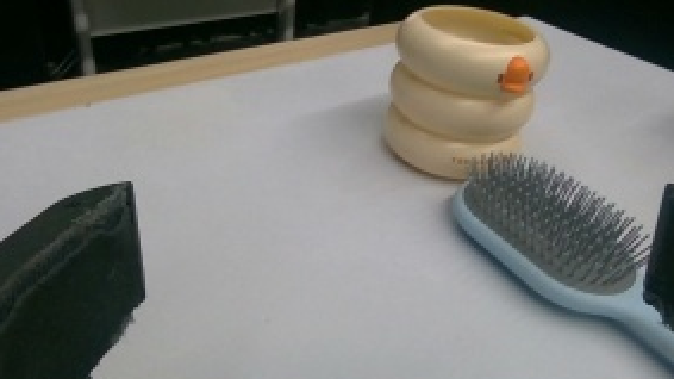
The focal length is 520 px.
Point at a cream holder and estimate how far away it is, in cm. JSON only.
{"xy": [475, 56], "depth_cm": 31.4}
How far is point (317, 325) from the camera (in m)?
0.244
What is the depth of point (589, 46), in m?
0.668
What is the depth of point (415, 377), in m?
0.226
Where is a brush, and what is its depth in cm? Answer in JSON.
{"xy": [560, 234], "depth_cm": 28.4}
